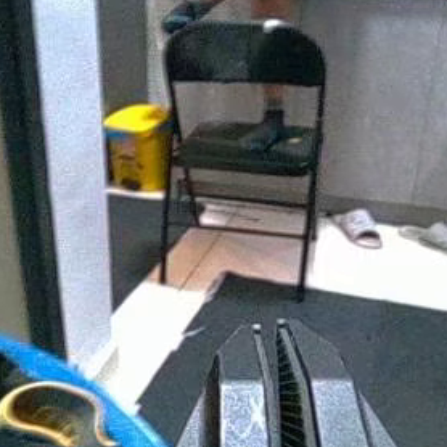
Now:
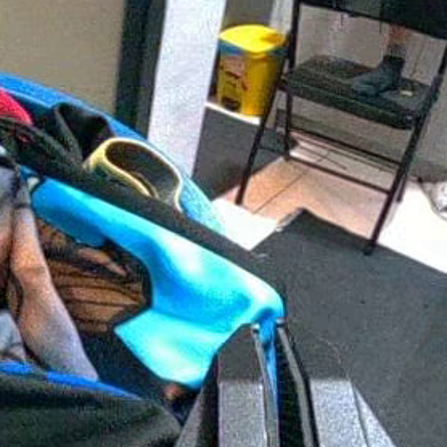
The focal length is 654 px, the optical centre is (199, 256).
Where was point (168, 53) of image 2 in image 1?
[57, 167]
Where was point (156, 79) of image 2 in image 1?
[52, 197]
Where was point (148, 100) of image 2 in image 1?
[49, 217]
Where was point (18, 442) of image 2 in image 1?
out of view
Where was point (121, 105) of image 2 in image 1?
[23, 228]
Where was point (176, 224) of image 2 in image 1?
out of view
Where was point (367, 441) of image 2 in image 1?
on the gripper
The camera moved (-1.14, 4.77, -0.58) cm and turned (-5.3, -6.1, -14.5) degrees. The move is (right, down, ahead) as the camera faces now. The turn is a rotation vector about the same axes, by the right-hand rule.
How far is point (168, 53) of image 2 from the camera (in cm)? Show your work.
In image 1: (57, 167)
Lens distortion: small
With the camera's turn undone = (57, 167) rotated by (5.3, 6.1, 14.5) degrees = (160, 83)
Parallax in y = 83 − 53 = 30 px
Pixels from centre = 83 − 256 = -173 px
Depth = (focal length × move down − pixels from centre × move ahead) / parallax = (654 × 4.77 − (-173) × (-0.58)) / 30 = (3119.58 − 100.34) / 30 = 3019.24 / 30 = 100.6 cm
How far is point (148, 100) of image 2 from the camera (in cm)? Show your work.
In image 1: (49, 217)
Lens distortion: small
With the camera's turn undone = (49, 217) rotated by (5.3, 6.1, 14.5) degrees = (141, 130)
Parallax in y = 130 − 100 = 30 px
Pixels from centre = 130 − 256 = -126 px
Depth = (focal length × move down − pixels from centre × move ahead) / parallax = (654 × 4.77 − (-126) × (-0.58)) / 30 = (3119.58 − 73.08) / 30 = 3046.5 / 30 = 101.5 cm
